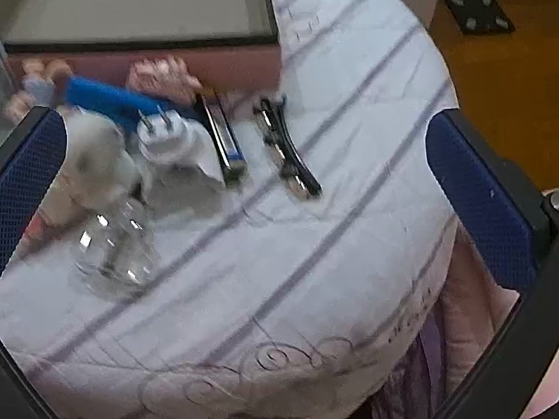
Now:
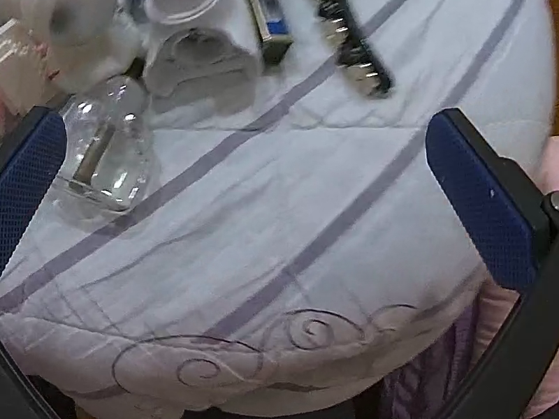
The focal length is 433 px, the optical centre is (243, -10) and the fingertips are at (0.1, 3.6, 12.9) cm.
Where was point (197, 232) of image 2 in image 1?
[190, 297]
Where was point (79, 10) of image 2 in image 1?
[96, 156]
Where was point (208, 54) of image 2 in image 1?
[186, 176]
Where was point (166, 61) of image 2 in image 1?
[157, 183]
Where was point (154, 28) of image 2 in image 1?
[147, 164]
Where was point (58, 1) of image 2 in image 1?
[81, 151]
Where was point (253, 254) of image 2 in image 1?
[229, 309]
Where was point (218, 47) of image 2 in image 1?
[193, 173]
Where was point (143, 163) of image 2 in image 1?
[148, 255]
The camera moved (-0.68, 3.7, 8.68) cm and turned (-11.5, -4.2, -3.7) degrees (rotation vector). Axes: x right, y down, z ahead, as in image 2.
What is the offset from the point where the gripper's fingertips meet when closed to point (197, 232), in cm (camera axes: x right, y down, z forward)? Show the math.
Same point in image 1: (190, 297)
Lens distortion: too large to triangulate
Estimated depth ≈ 15.2 cm
Right of the camera ≈ -1.9 cm
Down from the camera ≈ 9.6 cm
Offset = (right, down, depth) - fingertips = (-1.9, 9.6, 15.2) - (0.1, 3.6, 12.9) = (-2.0, 6.0, 2.3) cm
Would closing now pinch that exact spot? no
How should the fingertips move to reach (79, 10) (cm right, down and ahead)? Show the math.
Same point in image 1: (96, 156)
Lens distortion: too large to triangulate
Estimated depth ≈ 17.0 cm
Right of the camera ≈ -6.8 cm
Down from the camera ≈ 0.8 cm
Offset = (right, down, depth) - fingertips = (-6.8, 0.8, 17.0) - (0.1, 3.6, 12.9) = (-6.9, -2.8, 4.1) cm
Would closing now pinch that exact spot? no
